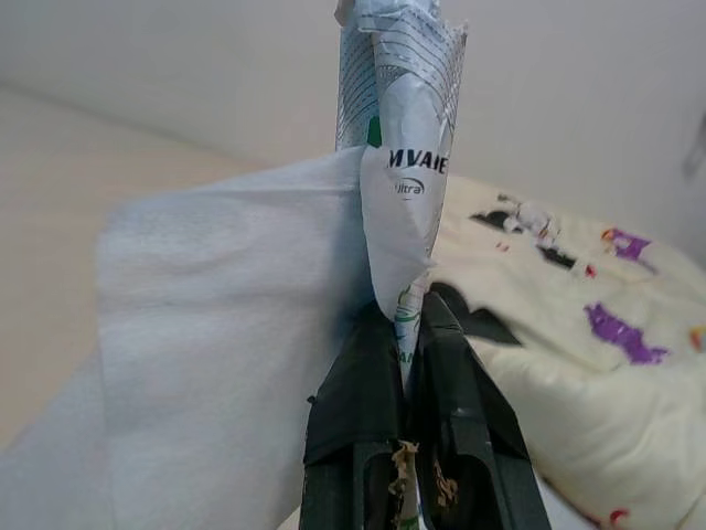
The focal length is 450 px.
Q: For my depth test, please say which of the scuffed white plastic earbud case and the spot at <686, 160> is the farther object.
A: Not visible.
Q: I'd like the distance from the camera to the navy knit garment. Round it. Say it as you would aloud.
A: Navy knit garment not found.
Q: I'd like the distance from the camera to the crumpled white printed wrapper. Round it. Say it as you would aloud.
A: Eight centimetres.
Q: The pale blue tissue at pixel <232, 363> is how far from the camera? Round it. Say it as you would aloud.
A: Eight centimetres.
